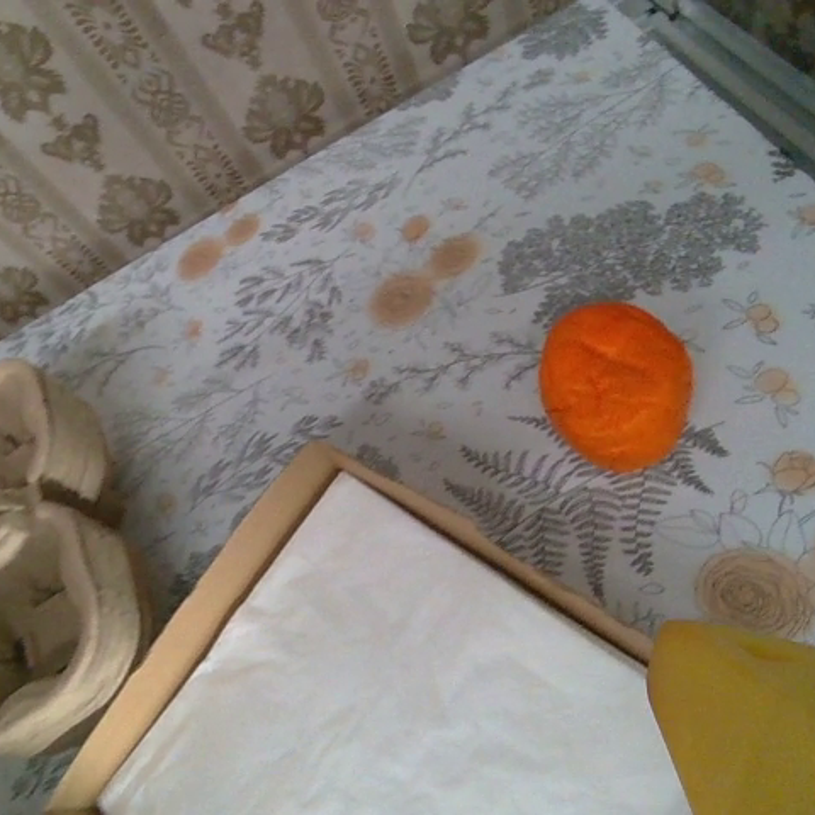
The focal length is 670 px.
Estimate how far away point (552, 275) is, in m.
0.373
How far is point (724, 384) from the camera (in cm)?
30.7
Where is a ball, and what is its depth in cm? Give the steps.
Position in the image: (617, 384)
Opposite edges: (616, 303), (616, 472)
Apparent size = 472 - 303 = 169 px
Physical size: about 7.5 cm
Depth = focal length * physical size / apparent size = 670 * 7.5 / 169 = 29.7 cm
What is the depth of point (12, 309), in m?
0.590
